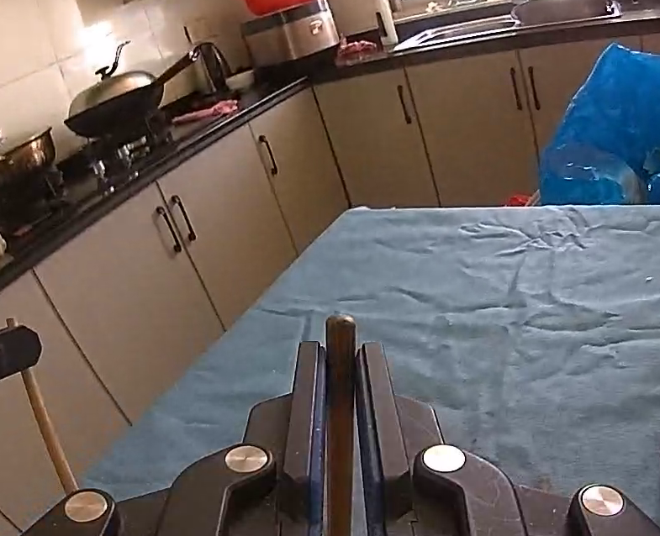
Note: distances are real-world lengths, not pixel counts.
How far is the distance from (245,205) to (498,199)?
81.5 cm

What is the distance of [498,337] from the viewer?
43.1 centimetres

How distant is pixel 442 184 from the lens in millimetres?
1695

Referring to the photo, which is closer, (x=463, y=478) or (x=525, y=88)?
(x=463, y=478)

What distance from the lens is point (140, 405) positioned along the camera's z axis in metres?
1.174

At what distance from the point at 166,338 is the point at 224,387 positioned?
2.704 feet

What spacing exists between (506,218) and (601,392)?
297mm

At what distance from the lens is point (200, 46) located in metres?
1.825

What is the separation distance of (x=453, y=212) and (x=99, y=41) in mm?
1522

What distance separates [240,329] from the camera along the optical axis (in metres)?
0.558

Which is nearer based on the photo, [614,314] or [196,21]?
[614,314]

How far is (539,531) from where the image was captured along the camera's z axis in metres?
0.067

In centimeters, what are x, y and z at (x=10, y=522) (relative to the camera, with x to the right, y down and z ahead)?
(-68.0, 56.6, 85.3)

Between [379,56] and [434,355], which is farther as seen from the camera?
[379,56]

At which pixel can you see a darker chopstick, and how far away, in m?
(340, 524), 0.118 m

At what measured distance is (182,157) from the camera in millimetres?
1257

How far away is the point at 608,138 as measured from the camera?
0.706 m

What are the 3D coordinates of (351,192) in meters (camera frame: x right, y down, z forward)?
(0.078, -0.280, 1.909)
